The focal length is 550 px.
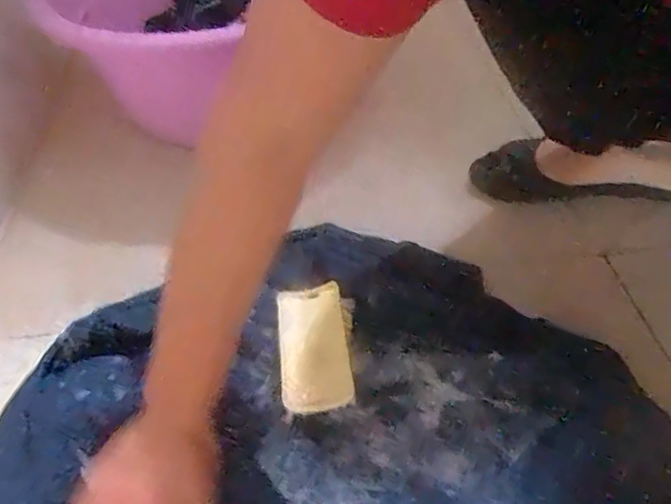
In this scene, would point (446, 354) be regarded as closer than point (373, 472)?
No

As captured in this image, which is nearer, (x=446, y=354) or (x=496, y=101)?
(x=446, y=354)

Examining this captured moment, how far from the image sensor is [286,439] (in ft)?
1.26

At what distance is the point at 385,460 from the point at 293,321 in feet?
0.41

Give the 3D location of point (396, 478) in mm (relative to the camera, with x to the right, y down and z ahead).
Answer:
(41, 152, 368)

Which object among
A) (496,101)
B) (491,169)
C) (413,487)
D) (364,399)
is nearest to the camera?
(413,487)

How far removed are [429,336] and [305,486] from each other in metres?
0.15

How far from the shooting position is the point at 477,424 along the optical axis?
0.39 m

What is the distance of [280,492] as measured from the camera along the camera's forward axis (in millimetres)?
359

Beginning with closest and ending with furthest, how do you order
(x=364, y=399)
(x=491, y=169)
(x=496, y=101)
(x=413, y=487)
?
(x=413, y=487) < (x=364, y=399) < (x=491, y=169) < (x=496, y=101)

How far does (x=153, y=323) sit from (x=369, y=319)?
6.77 inches

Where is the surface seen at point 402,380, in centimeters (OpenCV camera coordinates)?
(5.1, 9.8, 41.6)

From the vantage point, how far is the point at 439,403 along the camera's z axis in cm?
40.2

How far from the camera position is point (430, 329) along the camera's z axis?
0.44m

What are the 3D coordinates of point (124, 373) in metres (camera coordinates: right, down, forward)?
(-0.155, 0.090, 0.403)

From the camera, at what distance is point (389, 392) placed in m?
0.41

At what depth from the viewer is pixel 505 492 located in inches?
13.80

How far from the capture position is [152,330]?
426 mm

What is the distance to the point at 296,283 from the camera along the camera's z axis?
45.6cm

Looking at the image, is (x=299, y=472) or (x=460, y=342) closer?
(x=299, y=472)

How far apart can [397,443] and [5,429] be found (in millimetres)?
284

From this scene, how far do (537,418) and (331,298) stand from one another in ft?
0.57

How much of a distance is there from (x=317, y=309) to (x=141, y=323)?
13.9cm
